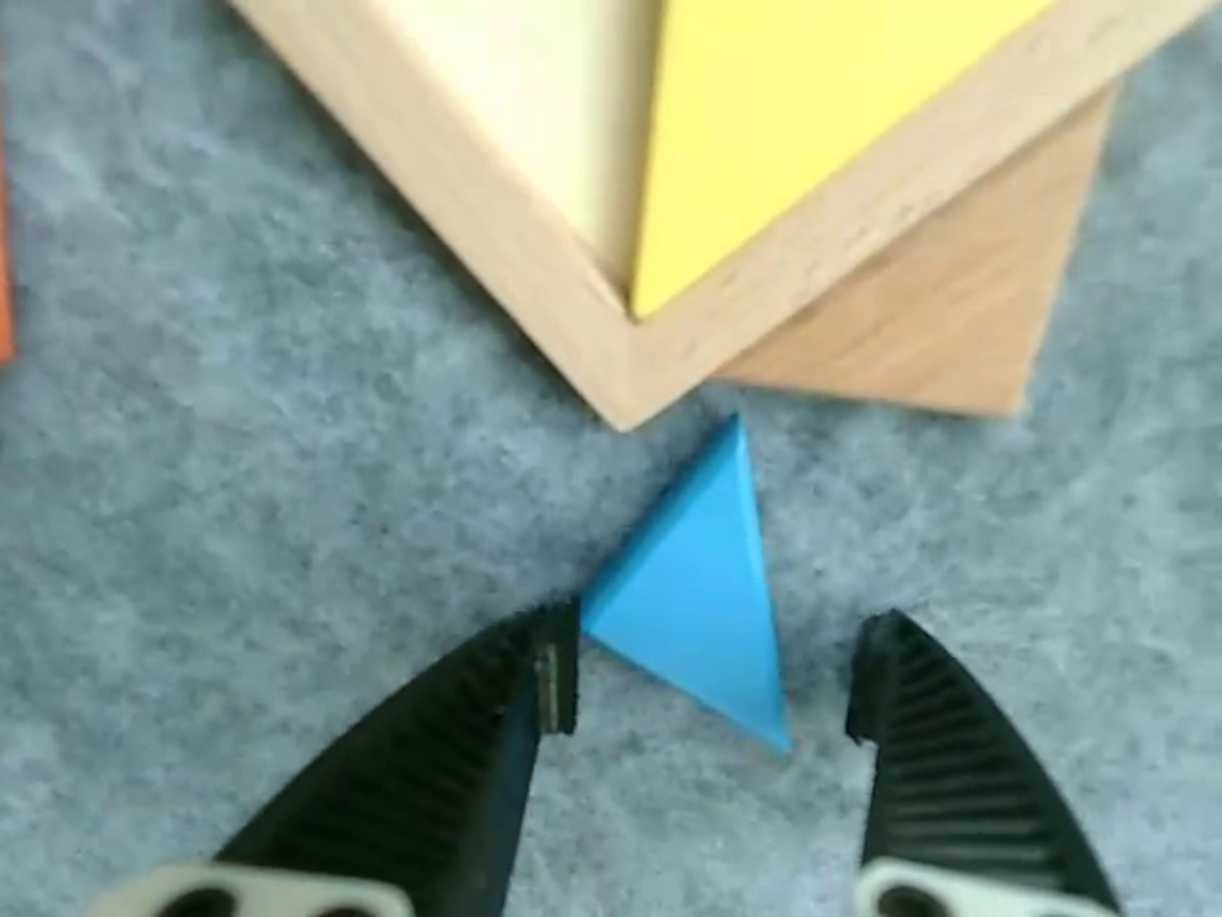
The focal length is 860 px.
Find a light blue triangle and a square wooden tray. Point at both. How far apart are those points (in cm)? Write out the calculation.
Light blue triangle: pixel (697, 583), depth ≈ 10.4 cm
Square wooden tray: pixel (468, 191), depth ≈ 8.6 cm
Difference across the image ≈ 4.8 cm
Depth difference = 10.4 − 8.6 = 1.8 cm
Straight-line distance = √(difference across the image² + depth difference²) = √(4.8² + 1.8²) = 5.1 cm
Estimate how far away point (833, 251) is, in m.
0.087
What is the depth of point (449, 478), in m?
0.110
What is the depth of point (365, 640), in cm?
12.1
